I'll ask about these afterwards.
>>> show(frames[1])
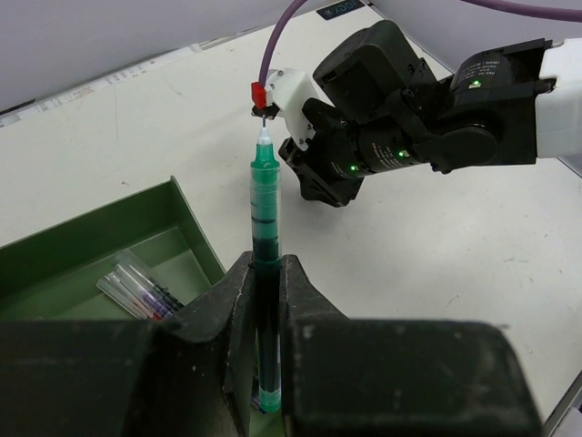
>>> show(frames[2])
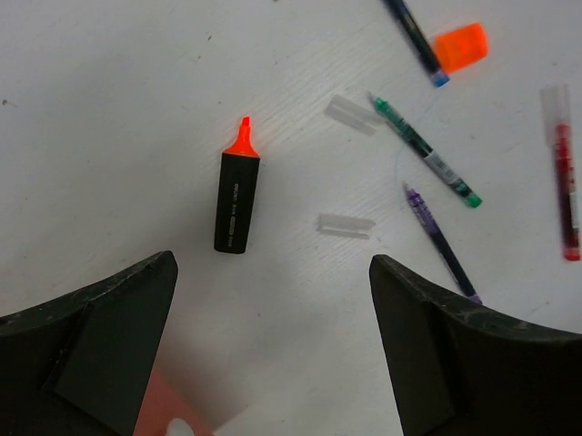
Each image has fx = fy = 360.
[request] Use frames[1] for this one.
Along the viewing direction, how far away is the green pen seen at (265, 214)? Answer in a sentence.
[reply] The green pen seen at (265, 214) is at a depth of 0.115 m.
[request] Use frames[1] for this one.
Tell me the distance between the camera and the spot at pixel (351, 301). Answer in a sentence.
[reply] From the lens, the spot at pixel (351, 301) is about 0.432 m away.
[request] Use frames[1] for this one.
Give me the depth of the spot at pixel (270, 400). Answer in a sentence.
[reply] The spot at pixel (270, 400) is at a depth of 0.128 m.
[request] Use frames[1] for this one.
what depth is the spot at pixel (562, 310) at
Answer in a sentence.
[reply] The spot at pixel (562, 310) is at a depth of 0.462 m.
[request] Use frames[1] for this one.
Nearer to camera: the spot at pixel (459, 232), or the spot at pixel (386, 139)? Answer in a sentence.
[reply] Between the spot at pixel (459, 232) and the spot at pixel (386, 139), the one more in the foreground is the spot at pixel (386, 139).
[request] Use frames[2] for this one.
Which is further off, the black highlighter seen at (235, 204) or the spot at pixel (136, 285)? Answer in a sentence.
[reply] From the camera's viewpoint, the farther of the black highlighter seen at (235, 204) and the spot at pixel (136, 285) is the black highlighter seen at (235, 204).
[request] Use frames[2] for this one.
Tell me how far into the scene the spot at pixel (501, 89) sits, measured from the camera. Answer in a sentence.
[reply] Along the camera's viewing axis, the spot at pixel (501, 89) is 0.271 m out.
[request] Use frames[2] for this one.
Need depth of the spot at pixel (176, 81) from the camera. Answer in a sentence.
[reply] The z-distance from the camera to the spot at pixel (176, 81) is 0.257 m.
